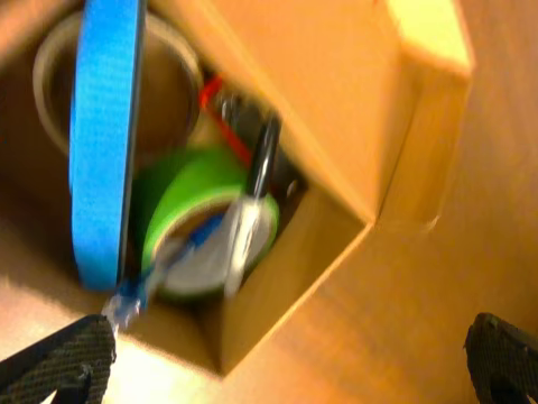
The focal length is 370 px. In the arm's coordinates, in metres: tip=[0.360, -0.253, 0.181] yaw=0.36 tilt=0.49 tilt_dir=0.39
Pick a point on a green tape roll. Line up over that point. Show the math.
Green tape roll: at (185, 190)
Where the gripper would land: (176, 166)
Gap right in the image ≈ 0.000 m
Gap up in the image ≈ -0.009 m
Image right, in the arm's axes = (cos(yaw), sin(yaw)) = (cos(0.36), sin(0.36)) = (0.936, 0.352)
Image up, in the arm's axes = (-sin(yaw), cos(yaw)) = (-0.352, 0.936)
Move = gap right · image right + gap up · image up = 0.000 · (0.936, 0.352) + (-0.009) · (-0.352, 0.936) = (0.003, -0.008) m
Target = tip + move = (0.360, -0.253) + (0.003, -0.008) = (0.363, -0.261) m
Distance to move = √(0.003² + (-0.008)²) = 0.009 m
Lined up before the move (within 0.02 m)? 0.009 < 0.02, so yes
